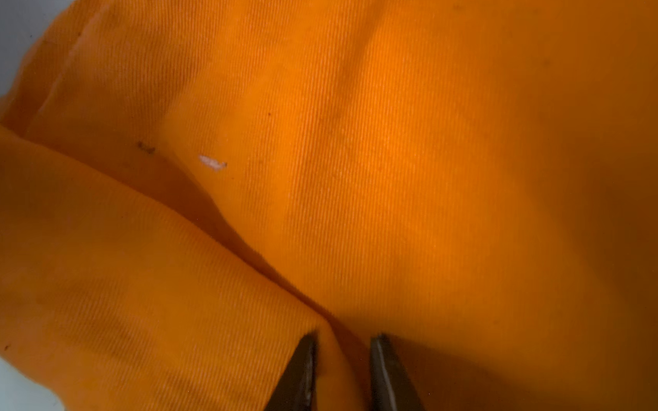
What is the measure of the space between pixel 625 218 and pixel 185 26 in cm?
17.3

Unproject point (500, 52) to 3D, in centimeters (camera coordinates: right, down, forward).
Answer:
(6.0, -5.0, 8.7)

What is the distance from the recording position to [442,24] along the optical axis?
0.290 ft

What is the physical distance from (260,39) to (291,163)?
0.164ft

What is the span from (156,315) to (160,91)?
3.27 inches

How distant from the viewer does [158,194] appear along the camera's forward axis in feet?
0.365

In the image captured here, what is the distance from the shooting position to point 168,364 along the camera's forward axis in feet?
0.324

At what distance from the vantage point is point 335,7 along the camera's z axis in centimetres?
9.2

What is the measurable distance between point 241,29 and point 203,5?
0.019 m

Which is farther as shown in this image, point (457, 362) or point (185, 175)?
point (185, 175)

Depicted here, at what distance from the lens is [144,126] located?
11.1cm

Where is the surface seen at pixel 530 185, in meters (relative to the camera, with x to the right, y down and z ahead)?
(0.068, -0.006, 0.085)

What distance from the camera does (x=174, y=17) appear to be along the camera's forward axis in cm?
10.8

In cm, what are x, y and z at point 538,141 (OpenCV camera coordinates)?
(7.1, -2.1, 8.5)

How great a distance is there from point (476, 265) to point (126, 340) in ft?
0.429

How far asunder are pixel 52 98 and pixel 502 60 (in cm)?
17.9

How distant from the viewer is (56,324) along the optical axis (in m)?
0.105

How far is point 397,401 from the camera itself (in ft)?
0.216

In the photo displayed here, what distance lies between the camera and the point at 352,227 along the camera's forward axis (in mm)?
93
